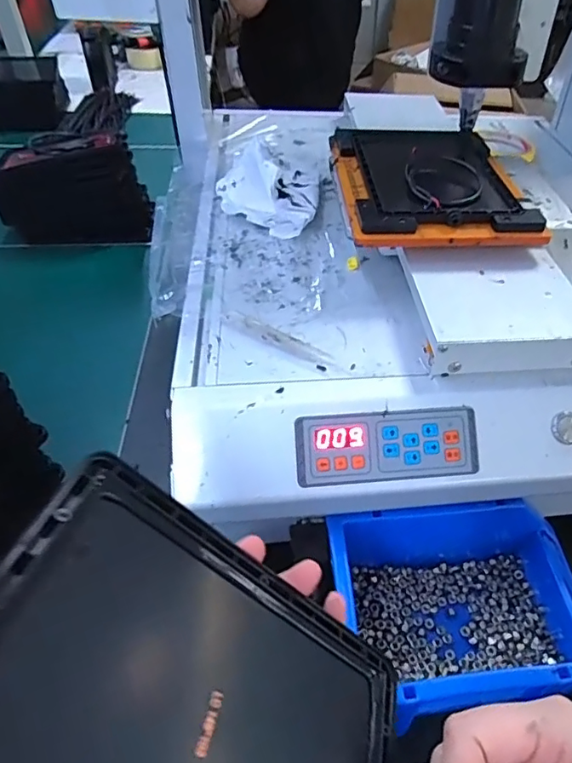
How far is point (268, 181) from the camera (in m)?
0.472
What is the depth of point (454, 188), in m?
0.443
